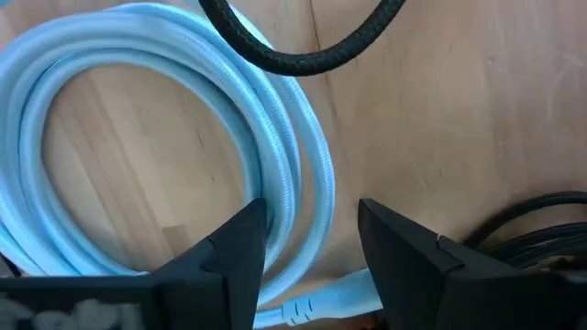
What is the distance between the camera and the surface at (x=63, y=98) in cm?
11.0 cm
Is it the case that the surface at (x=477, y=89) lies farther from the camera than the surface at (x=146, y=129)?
no
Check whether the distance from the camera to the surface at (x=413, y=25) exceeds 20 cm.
no
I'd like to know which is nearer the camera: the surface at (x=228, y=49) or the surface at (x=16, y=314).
the surface at (x=16, y=314)
